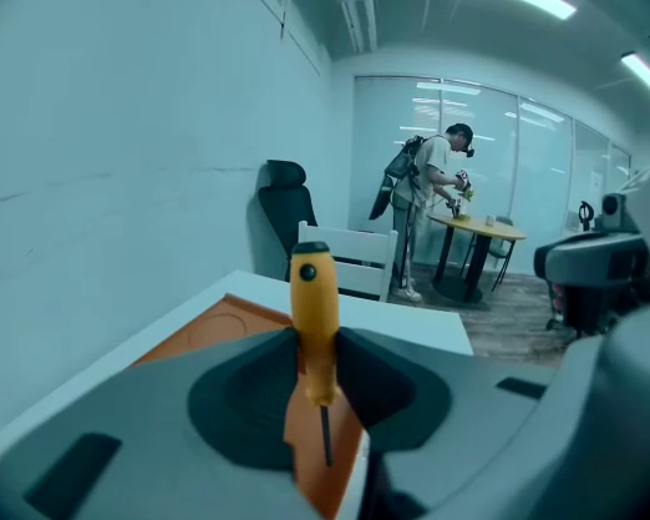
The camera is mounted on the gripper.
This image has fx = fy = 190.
Prompt: What depth would a depth sensor at the camera report for the black swivel chair at column 283, row 200 in mm? Answer in a sentence. (Use "None" if it's out of view.)
Response: The camera sees the black swivel chair at column 283, row 200 at a depth of 1048 millimeters.

Prompt: Checking: how far is the point at column 207, row 274 from the point at column 440, row 152 in mm? Answer in a sentence.
Response: The straight-line distance between the point at column 207, row 274 and the point at column 440, row 152 is 1659 millimeters.

Prompt: Where in the image do you see the round table, and how far from the camera (in mm)? (Use "None" if it's out of view.)
Response: column 480, row 231, 1225 millimeters

Prompt: how far away is the orange screwdriver from the camera in this shot
Give it in mm. Answer in a sentence. (Use "None" if it's out of view.)
Response: The z-distance from the camera to the orange screwdriver is 102 millimeters.

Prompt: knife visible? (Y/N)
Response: N

Prompt: Depth to the white chair, please. Give it in mm. Answer in a sentence. (Use "None" if it's out of view.)
Response: The distance from the camera to the white chair comes out to 679 millimeters.

